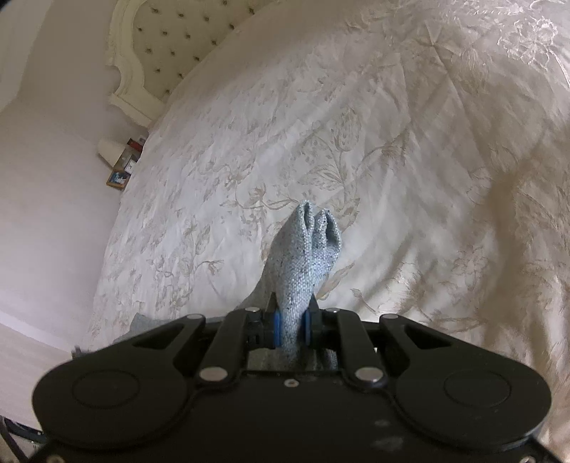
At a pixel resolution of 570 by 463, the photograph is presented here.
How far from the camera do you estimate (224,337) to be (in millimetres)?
75

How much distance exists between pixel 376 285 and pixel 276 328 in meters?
0.141

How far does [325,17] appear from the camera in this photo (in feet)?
1.761

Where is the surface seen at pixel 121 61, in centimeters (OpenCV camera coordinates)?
(-129.4, -131.9, 134.0)

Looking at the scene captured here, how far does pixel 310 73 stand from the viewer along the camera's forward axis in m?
0.428

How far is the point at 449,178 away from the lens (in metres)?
0.196

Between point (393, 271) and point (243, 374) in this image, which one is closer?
point (243, 374)

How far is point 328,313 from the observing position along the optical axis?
4.00 inches

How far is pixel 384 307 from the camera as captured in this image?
205 millimetres

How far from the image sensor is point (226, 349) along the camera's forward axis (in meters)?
0.067

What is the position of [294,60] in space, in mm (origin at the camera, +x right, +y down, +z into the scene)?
(0, -404, 510)

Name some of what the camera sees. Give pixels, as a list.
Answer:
- grey knit pants (303, 255)

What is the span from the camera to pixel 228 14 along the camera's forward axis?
3.903 ft

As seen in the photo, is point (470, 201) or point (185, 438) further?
point (470, 201)

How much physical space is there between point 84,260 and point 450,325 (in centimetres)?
213.6

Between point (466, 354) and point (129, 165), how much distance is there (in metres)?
2.451

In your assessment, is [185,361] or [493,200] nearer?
[185,361]
